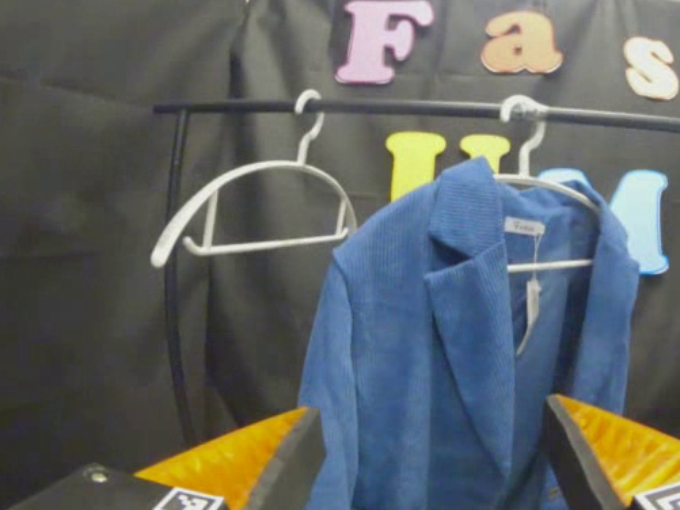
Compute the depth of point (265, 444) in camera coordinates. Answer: Its depth is about 14.1 cm.
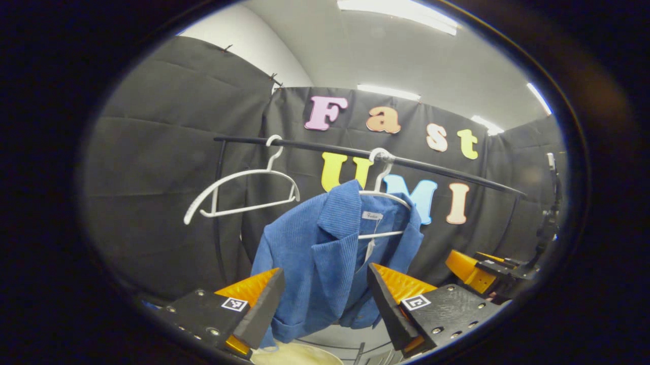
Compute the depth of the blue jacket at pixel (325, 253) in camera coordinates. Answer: Its depth is about 21.8 cm.
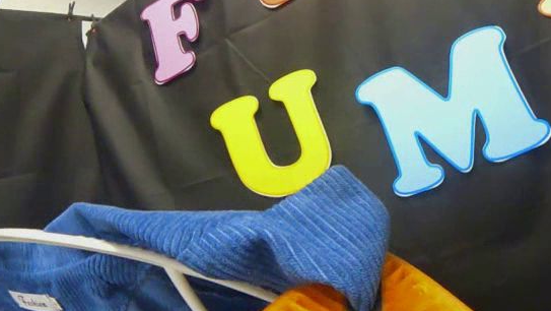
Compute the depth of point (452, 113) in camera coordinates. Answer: Its depth is about 57.3 cm.
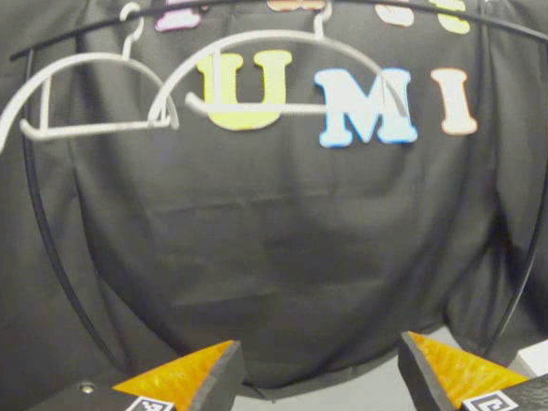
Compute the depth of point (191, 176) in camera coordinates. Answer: Its depth is about 91.7 cm.
